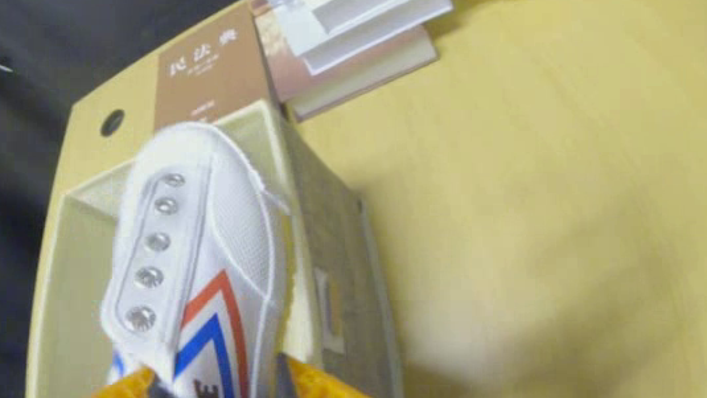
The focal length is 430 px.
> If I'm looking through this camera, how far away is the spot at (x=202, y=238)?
around 12.7 cm
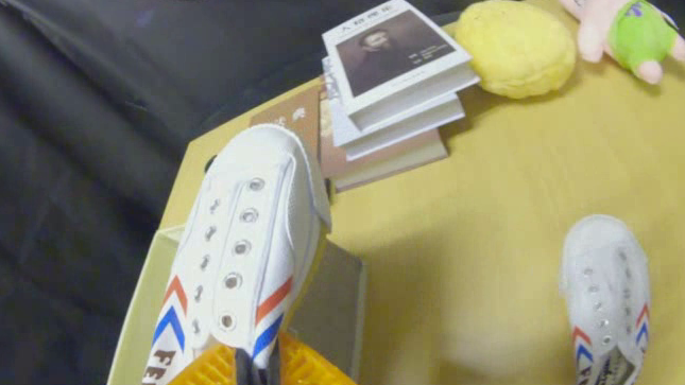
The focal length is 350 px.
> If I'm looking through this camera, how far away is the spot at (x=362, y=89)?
around 42.0 cm
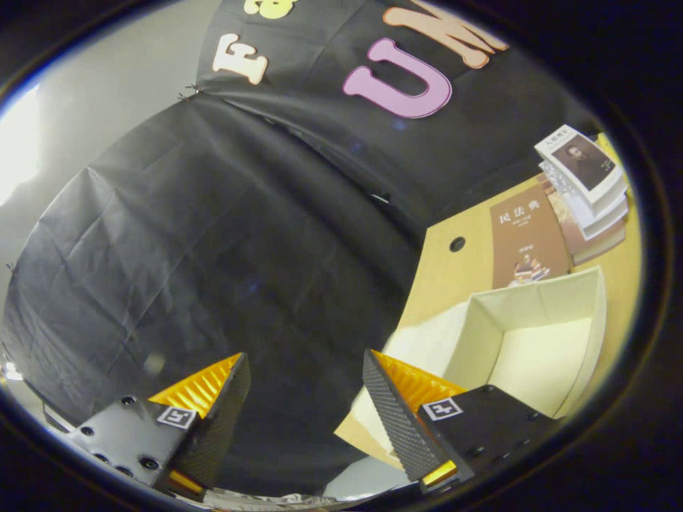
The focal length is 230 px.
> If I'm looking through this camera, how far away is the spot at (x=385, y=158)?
around 83.0 cm
